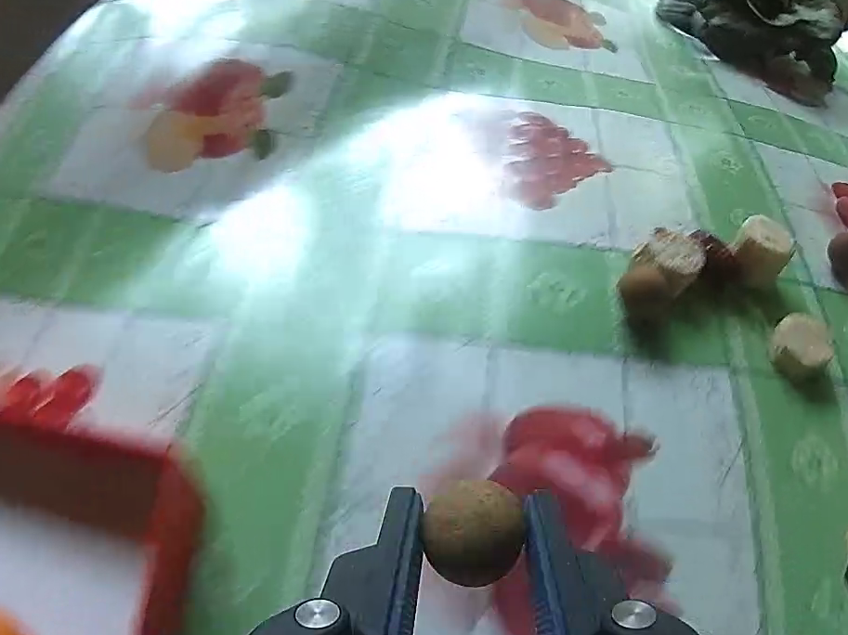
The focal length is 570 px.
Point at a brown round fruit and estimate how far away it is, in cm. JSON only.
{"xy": [475, 519], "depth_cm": 11.1}
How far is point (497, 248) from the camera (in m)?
0.244
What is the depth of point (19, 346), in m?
0.199
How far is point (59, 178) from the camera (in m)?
0.237
